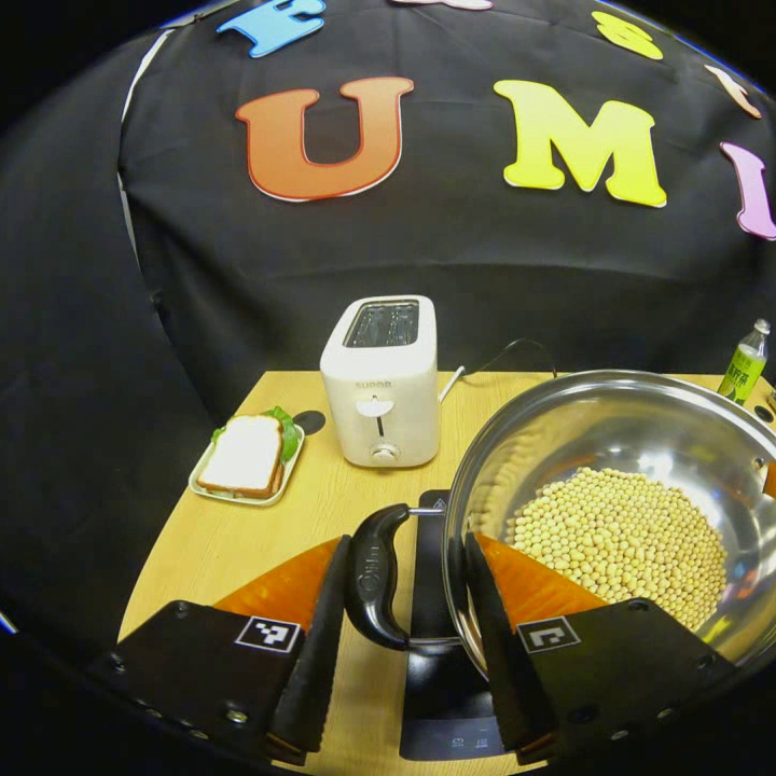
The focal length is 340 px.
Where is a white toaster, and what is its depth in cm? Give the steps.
Location: (382, 383)
Endpoints: (324, 386), (437, 379)
Apparent size = sqrt((437 - 324)**2 + (386 - 379)**2) = 113 px
Actual size ~ 11.6 cm
Distance = focal length * actual size / apparent size = 340 * 11.6 / 113 = 34.9 cm
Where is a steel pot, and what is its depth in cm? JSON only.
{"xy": [649, 426], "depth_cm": 22.6}
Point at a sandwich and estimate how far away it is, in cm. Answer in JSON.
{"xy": [247, 458], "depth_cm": 39.1}
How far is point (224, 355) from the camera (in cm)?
66.3
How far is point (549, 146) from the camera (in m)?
0.404
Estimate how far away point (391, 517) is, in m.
0.149
